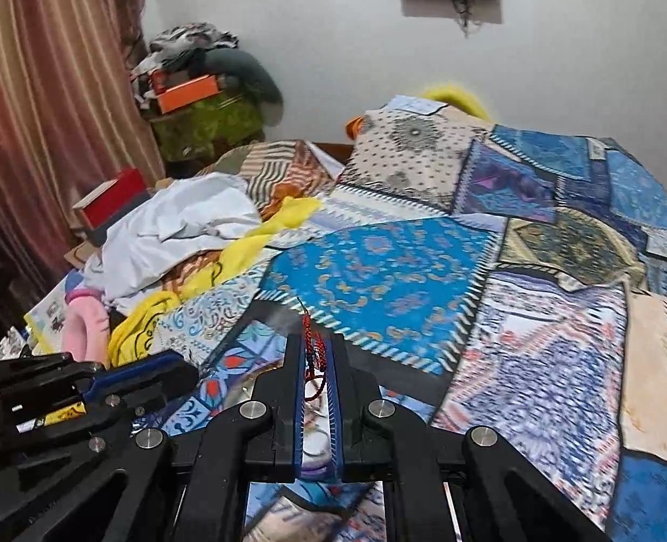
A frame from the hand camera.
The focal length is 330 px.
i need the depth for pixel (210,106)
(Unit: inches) 52.9 in.
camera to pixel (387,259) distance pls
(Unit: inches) Around 14.6 in.
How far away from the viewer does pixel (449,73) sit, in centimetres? Maybe 117.5 cm.
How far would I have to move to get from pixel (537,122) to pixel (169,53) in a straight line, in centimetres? The distance is about 177.2 cm.
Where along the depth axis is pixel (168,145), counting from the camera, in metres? Its depth is about 1.521 m.
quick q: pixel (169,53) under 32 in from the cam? no
